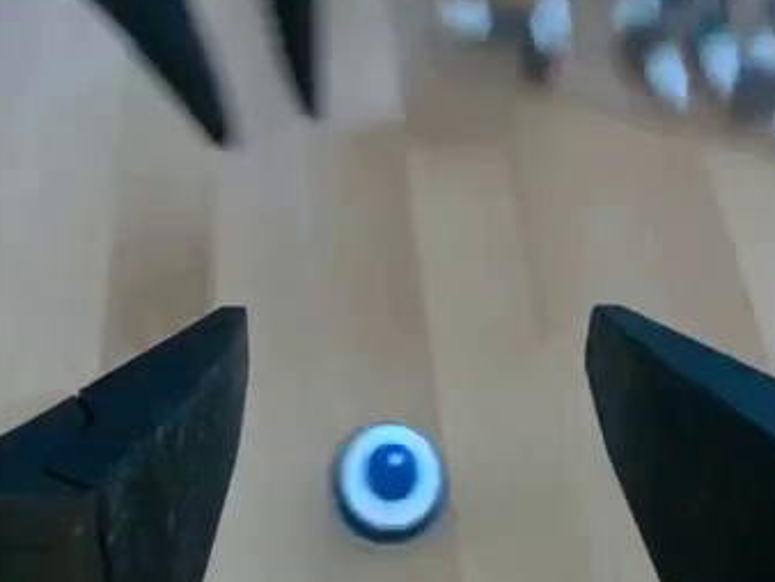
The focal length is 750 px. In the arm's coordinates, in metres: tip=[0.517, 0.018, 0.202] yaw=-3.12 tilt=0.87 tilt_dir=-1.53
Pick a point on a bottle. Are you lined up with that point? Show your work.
Bottle: pixel (388, 477)
Going straight down, the gripper lands at: (378, 533)
Error right in the image: about 0.003 m
Error up in the image: about 0.019 m
Image right, in the arm's axes = (cos(yaw), sin(yaw)) = (cos(-3.12), sin(-3.12)) = (-1.000, -0.022)
Image up, in the arm's axes = (-sin(yaw), cos(yaw)) = (0.022, -1.000)
Move = error right * image right + error up * image up = 0.003 * (-1.000, -0.022) + 0.019 * (0.022, -1.000) = (-0.003, -0.019) m
Target = tip + move = (0.517, 0.018) + (-0.003, -0.019) = (0.514, -0.001) m
Distance to move = sqrt((-0.003)^2 + (-0.019)^2) = 0.019 m
Lined up (within 0.02 m)? 0.019 < 0.02, so yes
